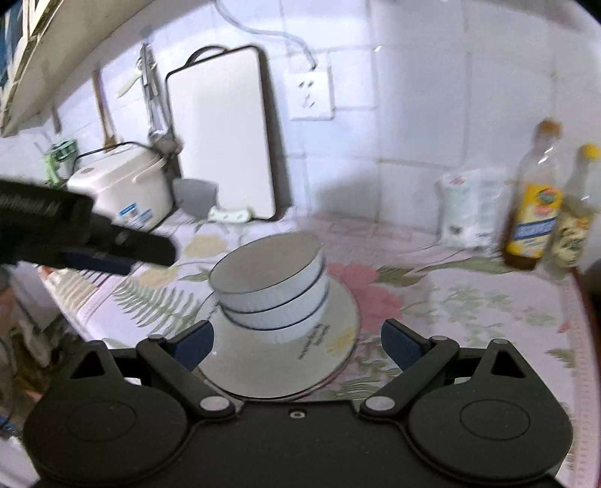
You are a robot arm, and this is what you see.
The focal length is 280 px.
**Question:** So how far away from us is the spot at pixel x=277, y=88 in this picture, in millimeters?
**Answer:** 452 mm or so.

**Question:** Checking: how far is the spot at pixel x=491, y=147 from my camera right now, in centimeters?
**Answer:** It's 35.0 cm away.

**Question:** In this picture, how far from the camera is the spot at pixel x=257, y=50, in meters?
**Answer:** I'd estimate 0.400 m.

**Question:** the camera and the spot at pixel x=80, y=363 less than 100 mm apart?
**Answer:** Yes.

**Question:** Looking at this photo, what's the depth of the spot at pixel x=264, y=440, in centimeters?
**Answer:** Roughly 4.7 cm.

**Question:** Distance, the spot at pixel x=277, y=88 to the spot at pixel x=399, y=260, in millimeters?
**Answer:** Roughly 383 mm in a straight line.

